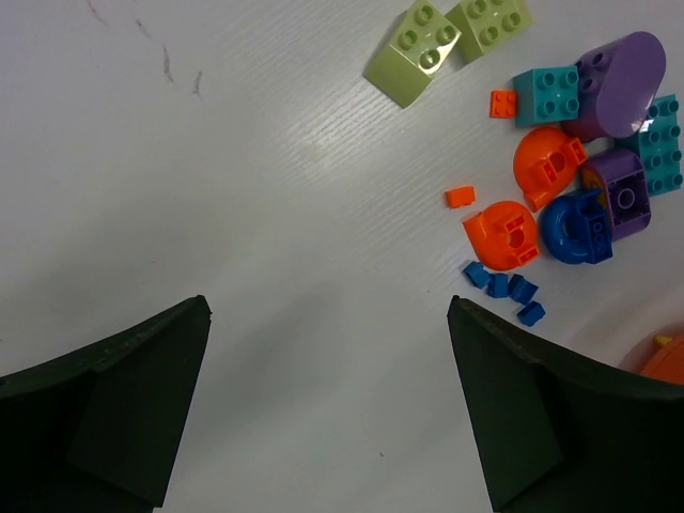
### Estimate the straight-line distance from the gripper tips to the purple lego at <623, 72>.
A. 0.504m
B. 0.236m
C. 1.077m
B.

